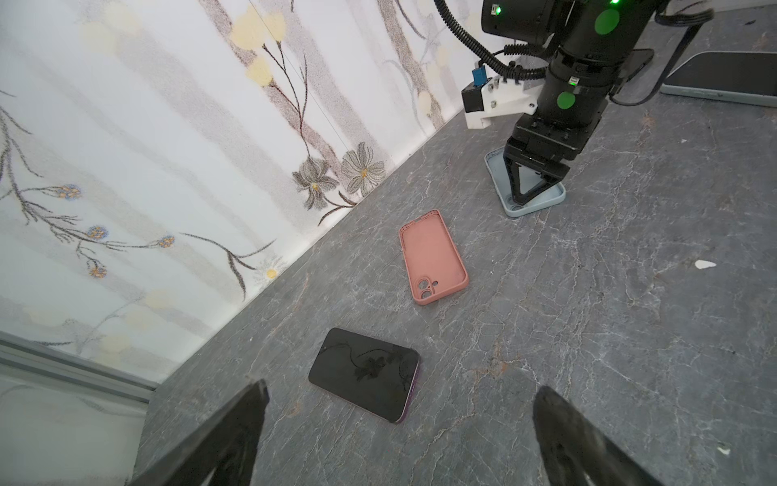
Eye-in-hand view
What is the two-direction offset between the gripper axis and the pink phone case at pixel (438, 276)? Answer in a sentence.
The in-plane displacement from the gripper axis to the pink phone case at pixel (438, 276) amounts to 0.058 meters to the right and 0.114 meters down.
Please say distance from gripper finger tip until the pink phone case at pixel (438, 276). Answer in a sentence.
The distance from the fingertips to the pink phone case is 0.273 meters.
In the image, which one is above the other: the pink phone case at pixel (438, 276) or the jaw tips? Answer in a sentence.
In the image, the pink phone case at pixel (438, 276) is above the jaw tips.
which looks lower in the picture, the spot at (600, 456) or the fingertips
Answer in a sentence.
In the picture, the spot at (600, 456) appears lower than the fingertips.
